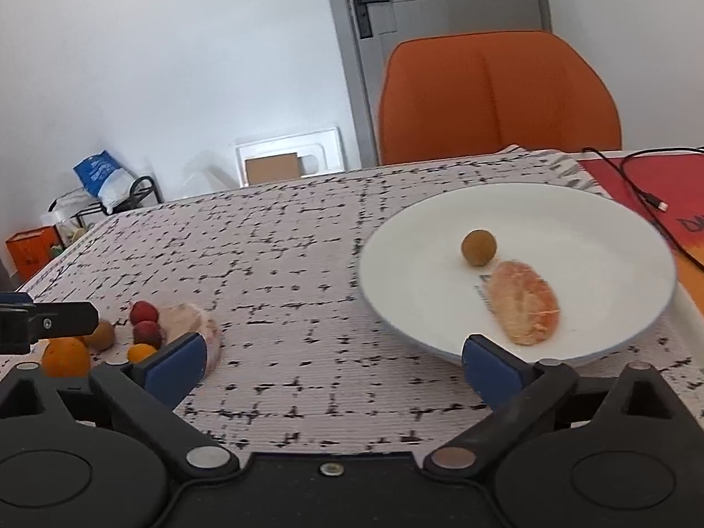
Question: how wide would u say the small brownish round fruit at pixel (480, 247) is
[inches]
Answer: 1.0 inches

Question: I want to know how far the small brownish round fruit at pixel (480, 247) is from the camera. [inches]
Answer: 11.2 inches

